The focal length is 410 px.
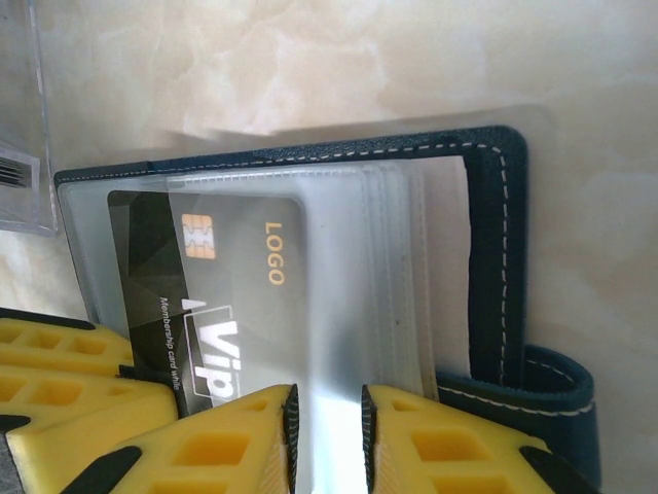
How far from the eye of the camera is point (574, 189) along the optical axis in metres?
0.067

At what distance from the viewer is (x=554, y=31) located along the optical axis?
0.063 metres

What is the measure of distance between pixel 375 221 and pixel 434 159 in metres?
0.016

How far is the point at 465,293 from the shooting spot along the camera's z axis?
0.074 metres

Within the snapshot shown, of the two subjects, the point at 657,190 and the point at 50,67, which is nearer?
the point at 657,190

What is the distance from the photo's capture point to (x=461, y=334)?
7.6 cm

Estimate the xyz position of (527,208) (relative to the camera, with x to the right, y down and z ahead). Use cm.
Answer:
(3.5, -0.8, 7.1)

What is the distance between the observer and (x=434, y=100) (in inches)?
2.97

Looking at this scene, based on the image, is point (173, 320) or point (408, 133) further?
point (173, 320)

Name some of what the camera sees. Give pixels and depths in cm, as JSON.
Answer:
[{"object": "open navy card holder", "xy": [494, 236], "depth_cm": 7.0}, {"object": "black VIP card", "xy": [206, 298], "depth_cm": 10.6}]

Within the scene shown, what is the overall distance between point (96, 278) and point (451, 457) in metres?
0.126

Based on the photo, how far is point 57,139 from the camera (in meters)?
0.153

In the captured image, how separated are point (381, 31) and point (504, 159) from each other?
1.37 inches

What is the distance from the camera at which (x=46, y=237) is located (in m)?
0.175

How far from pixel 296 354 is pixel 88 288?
0.303 feet

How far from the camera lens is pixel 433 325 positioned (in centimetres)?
7.7

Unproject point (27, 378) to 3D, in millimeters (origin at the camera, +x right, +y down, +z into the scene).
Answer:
(-77, 32, 103)

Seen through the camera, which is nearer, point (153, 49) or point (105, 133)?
point (153, 49)
